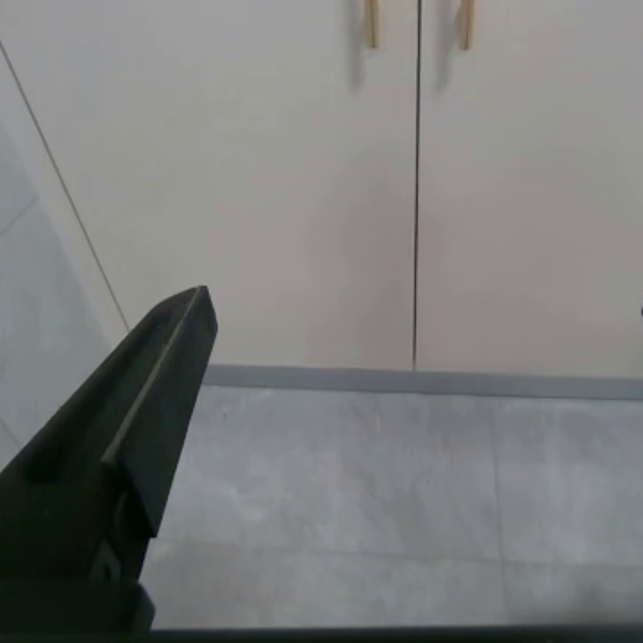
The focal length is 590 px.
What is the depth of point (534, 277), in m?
0.756
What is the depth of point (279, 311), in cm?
81.6
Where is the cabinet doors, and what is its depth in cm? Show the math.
Location: (267, 179)
Endpoints: (66, 184), (415, 184)
Span in the image = 415 - 66 = 349 px
Real span ≈ 41.0 cm
Depth = focal length · real span / span in the image = 590 · 41.0 / 349 = 69.3 cm
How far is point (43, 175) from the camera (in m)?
0.677
